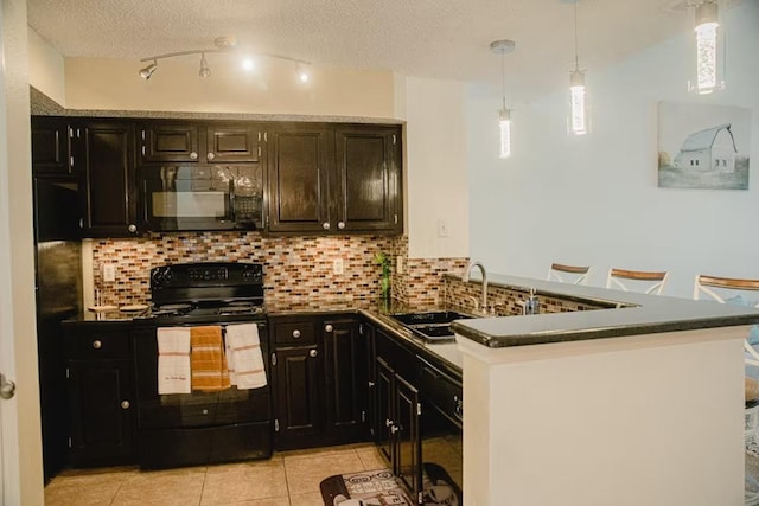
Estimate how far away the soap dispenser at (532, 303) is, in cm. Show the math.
Edges: (533, 288), (532, 314)
Actual size ≈ 12.3 cm
Apparent size = sqrt((533 - 532)^2 + (314 - 288)^2) = 26 px
Focal length ≈ 490 px
Depth = focal length * actual size / apparent size = 490 * 12.3 / 26 = 231.8 cm
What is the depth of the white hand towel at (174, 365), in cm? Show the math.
Edges: (173, 326), (175, 394)
Actual size ≈ 39.1 cm
Apparent size = sqrt((175 - 173)^2 + (394 - 326)^2) = 68 px
Depth = focal length * actual size / apparent size = 490 * 39.1 / 68 = 281.8 cm
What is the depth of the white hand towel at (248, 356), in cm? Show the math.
Edges: (239, 323), (249, 389)
Actual size ≈ 39.8 cm
Apparent size = sqrt((249 - 239)^2 + (389 - 323)^2) = 67 px
Depth = focal length * actual size / apparent size = 490 * 39.8 / 67 = 291.1 cm
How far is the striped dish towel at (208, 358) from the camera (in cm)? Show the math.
Edges: (208, 325), (210, 391)
Actual size ≈ 38.5 cm
Apparent size = sqrt((210 - 208)^2 + (391 - 325)^2) = 66 px
Depth = focal length * actual size / apparent size = 490 * 38.5 / 66 = 285.8 cm
